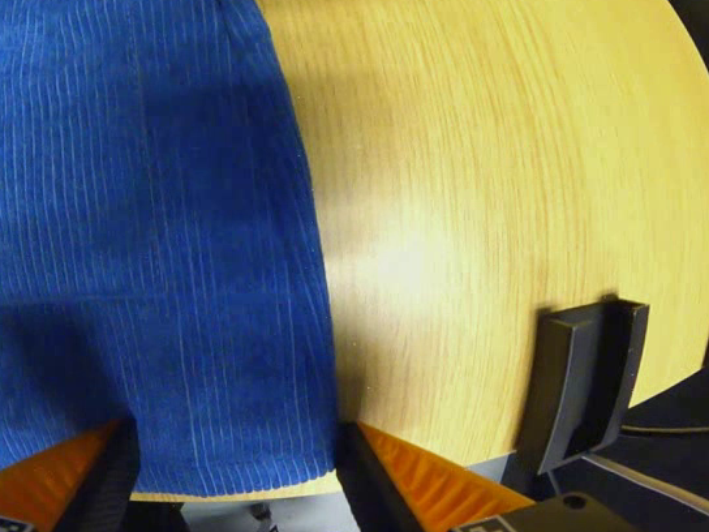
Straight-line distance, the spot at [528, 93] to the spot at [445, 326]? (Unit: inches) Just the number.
4
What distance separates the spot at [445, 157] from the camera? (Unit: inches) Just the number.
5
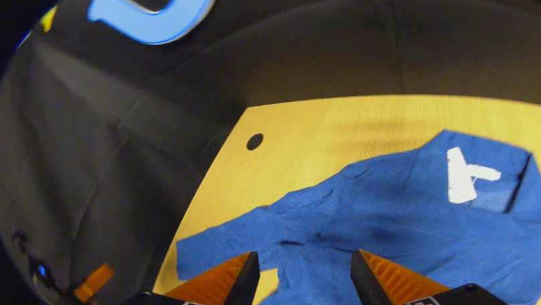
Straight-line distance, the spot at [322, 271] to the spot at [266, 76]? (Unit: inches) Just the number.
17
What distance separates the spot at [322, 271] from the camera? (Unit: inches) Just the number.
10
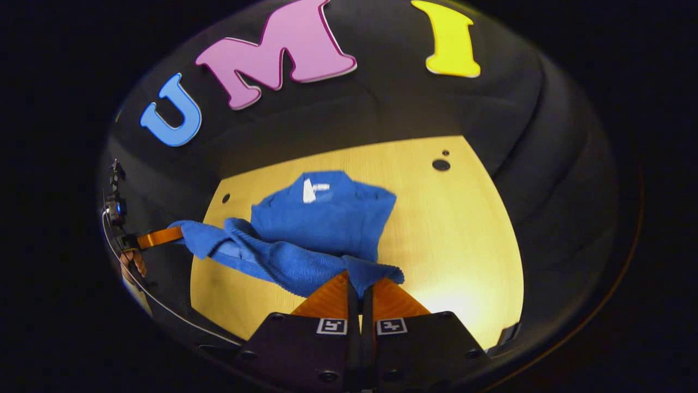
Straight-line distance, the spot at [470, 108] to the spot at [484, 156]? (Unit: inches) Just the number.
13
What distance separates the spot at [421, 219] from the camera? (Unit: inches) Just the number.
15
